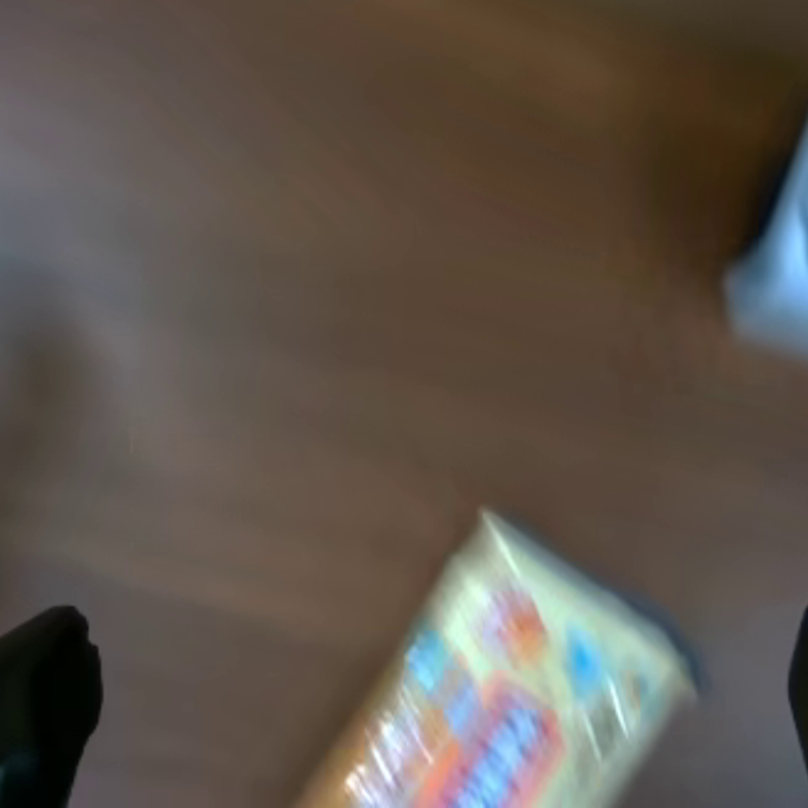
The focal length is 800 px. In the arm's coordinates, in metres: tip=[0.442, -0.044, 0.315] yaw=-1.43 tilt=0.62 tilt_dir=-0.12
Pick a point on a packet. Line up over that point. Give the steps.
Packet: pixel (538, 681)
Spot straight below the gripper: (329, 515)
Offset right in the image ≈ 0.106 m
Offset up in the image ≈ -0.082 m
Image right, in the arm's axes = (cos(yaw), sin(yaw)) = (cos(-1.43), sin(-1.43)) = (0.140, -0.990)
Image up, in the arm's axes = (-sin(yaw), cos(yaw)) = (0.990, 0.140)
Move = offset right × image right + offset up × image up = 0.106 × (0.140, -0.990) + (-0.082) × (0.990, 0.140) = (-0.066, -0.116) m
Target = tip + move = (0.442, -0.044) + (-0.066, -0.116) = (0.376, -0.160) m
Distance to move = √((-0.066)² + (-0.116)²) = 0.133 m
Already lined up (within 0.02 m)? 0.133 ≥ 0.02, so no
